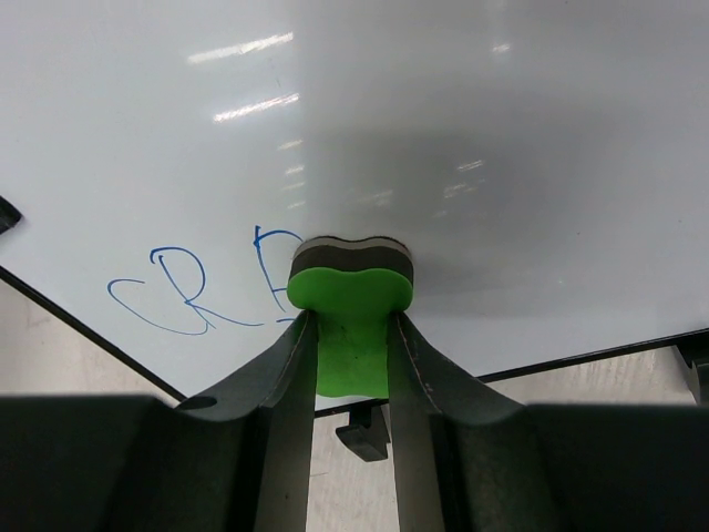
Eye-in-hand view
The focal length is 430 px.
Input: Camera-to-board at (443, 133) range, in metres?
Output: 0.109 m
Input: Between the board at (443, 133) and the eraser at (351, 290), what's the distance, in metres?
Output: 0.056 m
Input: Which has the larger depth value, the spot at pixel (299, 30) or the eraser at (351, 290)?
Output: The eraser at (351, 290)
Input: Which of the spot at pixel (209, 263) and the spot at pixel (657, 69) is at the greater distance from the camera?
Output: The spot at pixel (209, 263)
